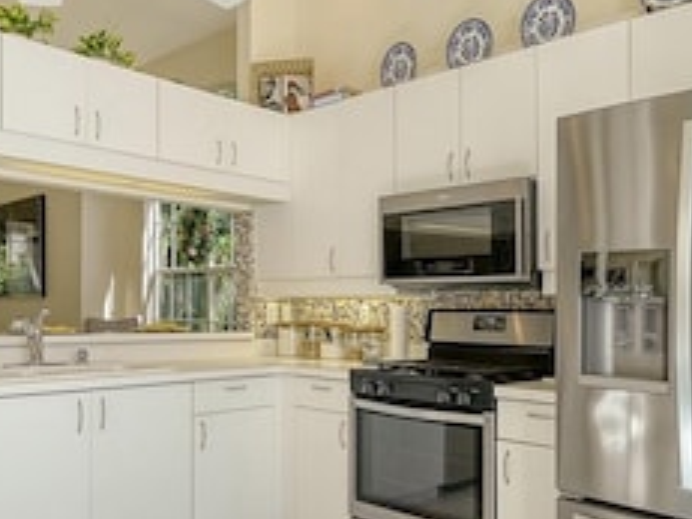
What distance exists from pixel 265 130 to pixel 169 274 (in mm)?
1259

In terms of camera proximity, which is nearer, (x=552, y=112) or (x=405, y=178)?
(x=552, y=112)

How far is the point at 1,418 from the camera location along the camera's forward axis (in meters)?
2.71

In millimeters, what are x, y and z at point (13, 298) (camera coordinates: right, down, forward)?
(-2490, 317, 5516)

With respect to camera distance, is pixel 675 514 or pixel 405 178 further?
pixel 405 178

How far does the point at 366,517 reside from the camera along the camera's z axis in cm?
314

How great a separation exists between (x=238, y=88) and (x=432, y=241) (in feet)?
6.42

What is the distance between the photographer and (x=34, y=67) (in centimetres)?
319

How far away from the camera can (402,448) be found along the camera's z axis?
9.89 ft

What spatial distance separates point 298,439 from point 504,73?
6.61 ft

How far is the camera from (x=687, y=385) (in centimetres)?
190

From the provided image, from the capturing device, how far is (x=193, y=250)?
4737mm

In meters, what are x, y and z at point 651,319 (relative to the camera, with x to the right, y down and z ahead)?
(0.91, 0.18, 2.05)

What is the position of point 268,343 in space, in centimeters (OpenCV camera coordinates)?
(-47, 54, 443)

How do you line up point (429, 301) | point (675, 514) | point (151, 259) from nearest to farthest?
1. point (675, 514)
2. point (429, 301)
3. point (151, 259)

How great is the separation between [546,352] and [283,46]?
271cm

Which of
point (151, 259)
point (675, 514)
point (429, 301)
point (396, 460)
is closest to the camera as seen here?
point (675, 514)

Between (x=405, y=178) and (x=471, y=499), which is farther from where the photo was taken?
(x=405, y=178)

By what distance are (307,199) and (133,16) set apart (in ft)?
7.79

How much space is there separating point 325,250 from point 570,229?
1892 mm

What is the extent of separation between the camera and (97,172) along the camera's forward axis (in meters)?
3.50

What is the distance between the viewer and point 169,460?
318 cm

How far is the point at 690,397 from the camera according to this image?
1891 mm
